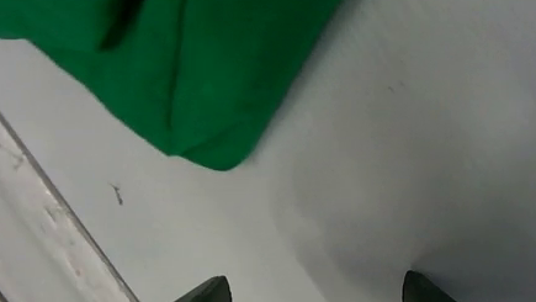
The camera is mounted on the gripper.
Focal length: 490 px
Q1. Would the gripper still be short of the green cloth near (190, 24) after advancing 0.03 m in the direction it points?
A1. yes

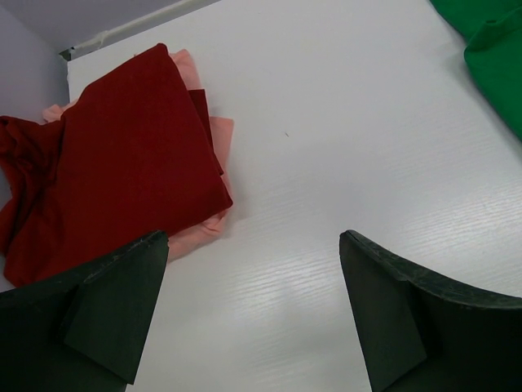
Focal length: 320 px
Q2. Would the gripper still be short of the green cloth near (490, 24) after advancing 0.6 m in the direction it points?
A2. no

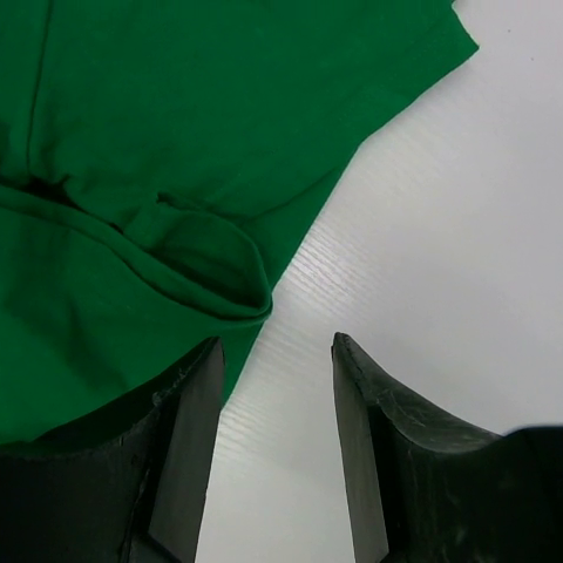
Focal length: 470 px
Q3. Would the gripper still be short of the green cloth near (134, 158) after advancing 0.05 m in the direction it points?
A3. yes

